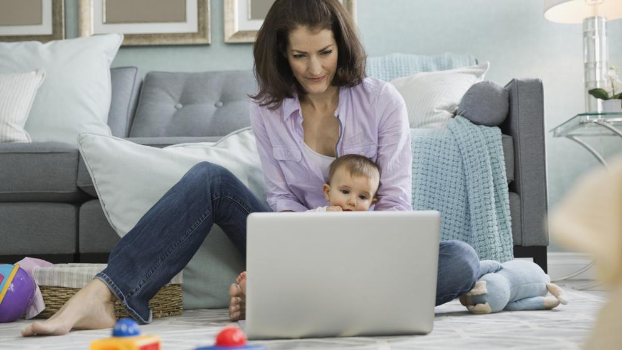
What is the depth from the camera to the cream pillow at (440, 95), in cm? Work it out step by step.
Edges: (391, 82), (489, 66)
Real size across the view ~ 37.5 cm
Size in pixels = sqrt((489 - 391)**2 + (82 - 66)**2) = 99 px
Focal length ~ 670 px
Depth = focal length * real size / size in pixels = 670 * 37.5 / 99 = 253.8 cm
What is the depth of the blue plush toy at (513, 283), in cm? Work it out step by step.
Edges: (459, 300), (565, 295)
Real size across the view ~ 25.6 cm
Size in pixels = sqrt((565 - 459)**2 + (300 - 295)**2) = 106 px
Depth = focal length * real size / size in pixels = 670 * 25.6 / 106 = 161.8 cm
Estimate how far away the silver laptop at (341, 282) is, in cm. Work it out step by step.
Edges: (246, 276), (437, 273)
Real size across the view ~ 30.6 cm
Size in pixels = sqrt((437 - 246)**2 + (276 - 273)**2) = 191 px
Depth = focal length * real size / size in pixels = 670 * 30.6 / 191 = 107.3 cm
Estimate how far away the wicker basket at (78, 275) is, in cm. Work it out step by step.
Edges: (39, 290), (182, 290)
Real size across the view ~ 35.2 cm
Size in pixels = 182 - 39 = 143 px
Depth = focal length * real size / size in pixels = 670 * 35.2 / 143 = 164.9 cm
